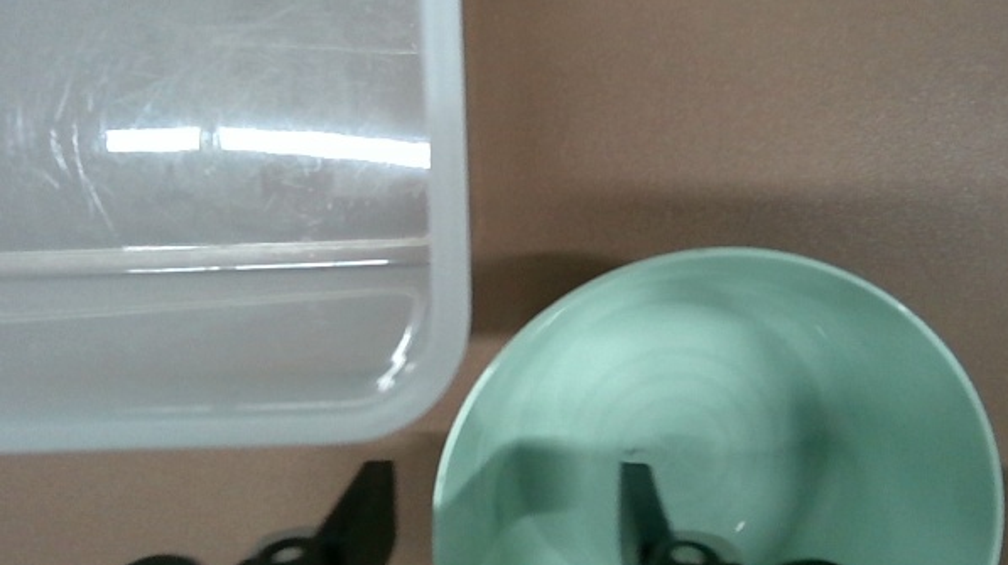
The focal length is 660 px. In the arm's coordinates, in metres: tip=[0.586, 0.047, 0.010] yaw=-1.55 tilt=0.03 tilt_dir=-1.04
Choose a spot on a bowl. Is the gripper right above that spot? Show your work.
Bowl: pixel (760, 368)
Going straight down, the gripper lands at: (504, 520)
Offset right in the image ≈ 0.069 m
Offset up in the image ≈ 0.035 m
Image right, in the arm's axes = (cos(yaw), sin(yaw)) = (cos(-1.55), sin(-1.55)) = (0.021, -1.000)
Image up, in the arm's axes = (-sin(yaw), cos(yaw)) = (1.000, 0.021)
Move = offset right · image right + offset up · image up = 0.069 · (0.021, -1.000) + 0.035 · (1.000, 0.021) = (0.036, -0.068) m
New position = tip + move = (0.586, 0.047) + (0.036, -0.068) = (0.622, -0.021) m
Length of the move = √(0.036² + (-0.068)²) = 0.077 m
Lined up (within 0.02 m)? 0.077 ≥ 0.02, so no
